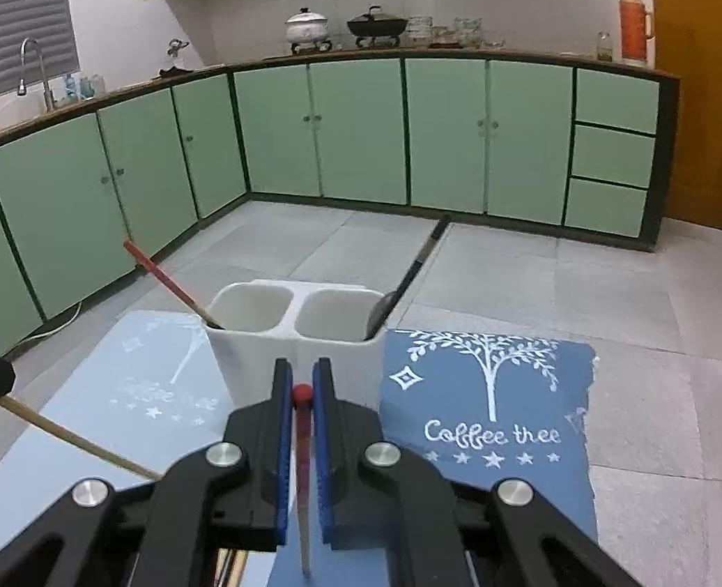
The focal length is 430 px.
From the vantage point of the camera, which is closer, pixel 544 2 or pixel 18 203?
pixel 18 203

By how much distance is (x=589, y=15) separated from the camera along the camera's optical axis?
61.76 inches

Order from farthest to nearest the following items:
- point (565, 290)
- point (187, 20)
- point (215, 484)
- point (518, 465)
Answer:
point (187, 20) > point (565, 290) > point (518, 465) > point (215, 484)

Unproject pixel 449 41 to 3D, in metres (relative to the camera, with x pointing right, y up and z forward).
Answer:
(0.427, 1.091, 1.624)

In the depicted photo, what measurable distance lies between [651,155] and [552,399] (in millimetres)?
1554

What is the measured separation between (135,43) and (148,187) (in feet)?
3.448

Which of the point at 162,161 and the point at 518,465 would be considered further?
the point at 162,161

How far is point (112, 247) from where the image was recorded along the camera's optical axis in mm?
1496

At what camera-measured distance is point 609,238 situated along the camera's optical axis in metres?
1.664

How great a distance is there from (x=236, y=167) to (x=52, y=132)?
1123 mm

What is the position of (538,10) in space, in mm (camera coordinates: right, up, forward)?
(949, 1374, 1667)

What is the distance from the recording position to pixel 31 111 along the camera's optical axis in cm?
141.8

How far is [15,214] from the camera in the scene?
3.568 ft

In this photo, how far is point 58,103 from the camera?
1.519m

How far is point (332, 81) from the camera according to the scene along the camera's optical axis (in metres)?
1.781

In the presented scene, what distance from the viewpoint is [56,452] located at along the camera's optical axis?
341 millimetres

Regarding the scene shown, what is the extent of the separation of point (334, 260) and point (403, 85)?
81.2cm
